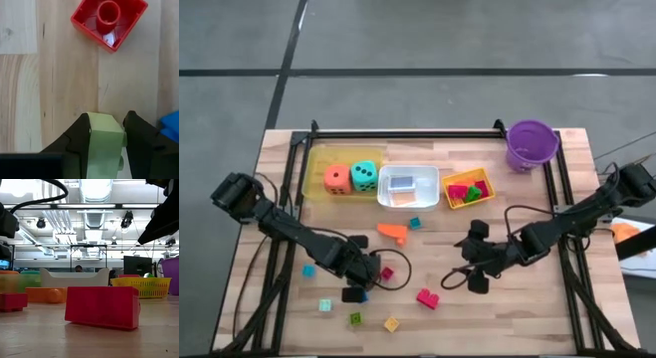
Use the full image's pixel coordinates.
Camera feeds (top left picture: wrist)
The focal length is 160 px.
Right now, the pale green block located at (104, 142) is 24 millimeters from the gripper tips.
